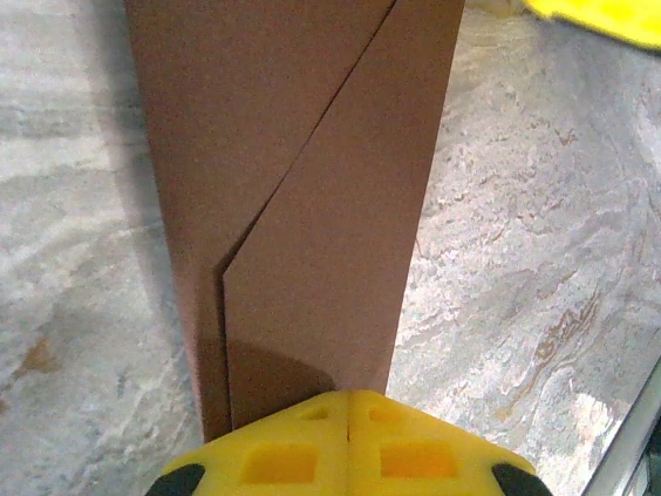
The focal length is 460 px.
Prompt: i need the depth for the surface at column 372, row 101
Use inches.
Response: 3.5in

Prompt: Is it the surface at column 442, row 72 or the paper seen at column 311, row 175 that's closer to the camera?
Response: the paper seen at column 311, row 175

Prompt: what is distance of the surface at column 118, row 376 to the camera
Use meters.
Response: 0.067m

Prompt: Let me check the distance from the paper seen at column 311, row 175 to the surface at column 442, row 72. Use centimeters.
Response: 4.4cm

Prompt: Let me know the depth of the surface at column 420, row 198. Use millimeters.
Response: 104mm

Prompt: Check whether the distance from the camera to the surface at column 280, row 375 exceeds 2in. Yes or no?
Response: yes

